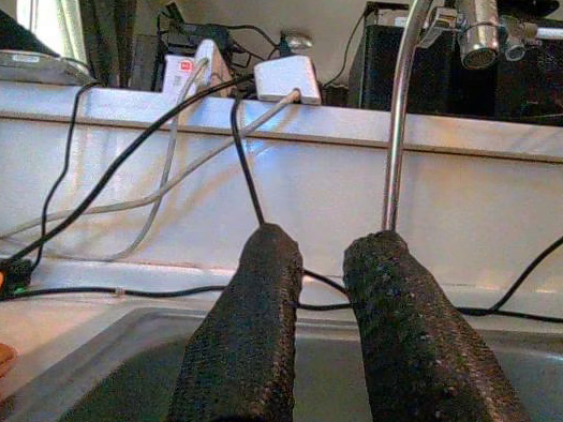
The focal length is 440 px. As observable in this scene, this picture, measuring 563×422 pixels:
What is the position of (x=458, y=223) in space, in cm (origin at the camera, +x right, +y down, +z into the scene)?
(21.6, 1.5, 51.4)

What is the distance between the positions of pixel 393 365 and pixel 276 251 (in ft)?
0.113

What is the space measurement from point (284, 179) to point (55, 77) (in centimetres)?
27.8

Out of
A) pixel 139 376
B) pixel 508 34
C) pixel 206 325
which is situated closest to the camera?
pixel 206 325

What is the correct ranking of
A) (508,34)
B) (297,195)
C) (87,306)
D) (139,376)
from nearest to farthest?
(508,34), (139,376), (87,306), (297,195)

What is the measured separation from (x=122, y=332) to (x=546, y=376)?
1.318ft

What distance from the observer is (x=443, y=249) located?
515 mm

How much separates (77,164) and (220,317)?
499 mm

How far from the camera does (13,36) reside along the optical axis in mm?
597

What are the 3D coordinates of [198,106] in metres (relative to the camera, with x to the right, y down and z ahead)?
(-0.094, -0.119, 0.490)

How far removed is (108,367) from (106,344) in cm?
4.0

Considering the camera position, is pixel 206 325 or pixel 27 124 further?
pixel 27 124

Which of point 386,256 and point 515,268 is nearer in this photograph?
point 386,256

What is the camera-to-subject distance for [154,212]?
489 mm

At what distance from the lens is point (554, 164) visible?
20.02 inches

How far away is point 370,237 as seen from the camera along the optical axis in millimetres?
98

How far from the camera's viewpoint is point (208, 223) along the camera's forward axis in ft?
1.671

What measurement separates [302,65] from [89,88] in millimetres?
245

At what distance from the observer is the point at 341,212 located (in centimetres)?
51.1

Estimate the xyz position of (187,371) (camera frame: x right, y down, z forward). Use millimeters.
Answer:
(-14, 24, 64)

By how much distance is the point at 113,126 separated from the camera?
19.95 inches

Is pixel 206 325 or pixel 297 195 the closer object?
pixel 206 325

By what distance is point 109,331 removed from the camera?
0.379 meters
